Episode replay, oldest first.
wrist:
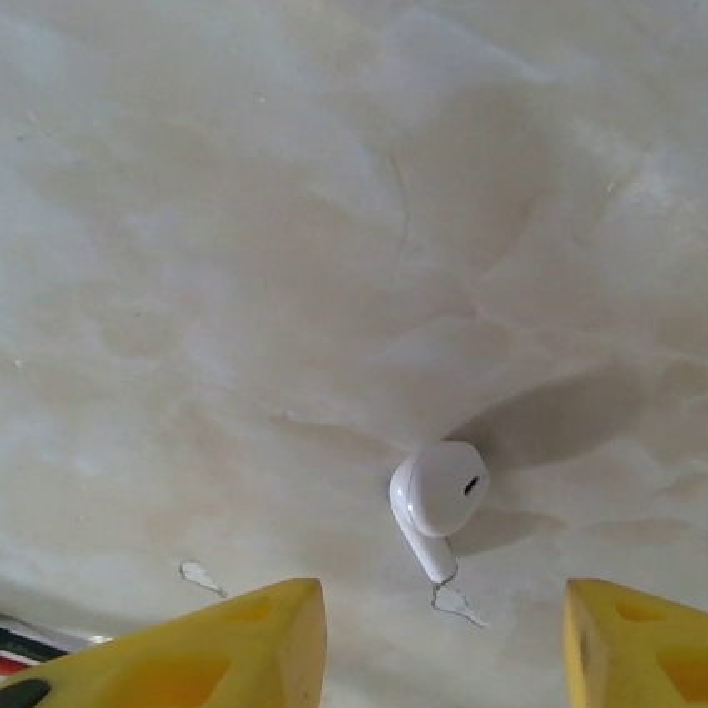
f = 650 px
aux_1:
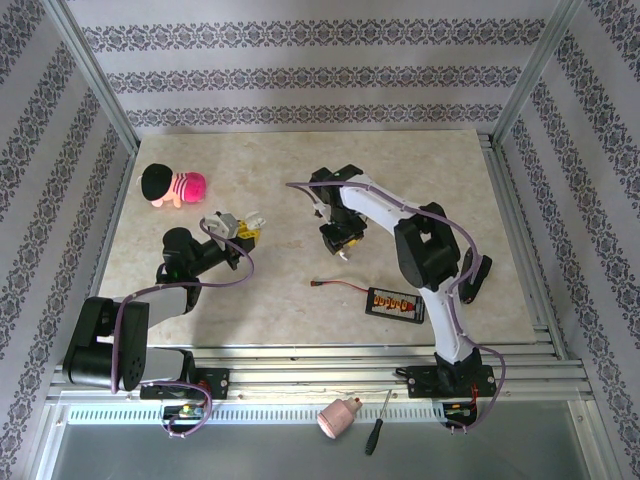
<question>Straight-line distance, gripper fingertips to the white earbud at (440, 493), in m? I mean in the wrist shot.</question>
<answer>0.020 m</answer>
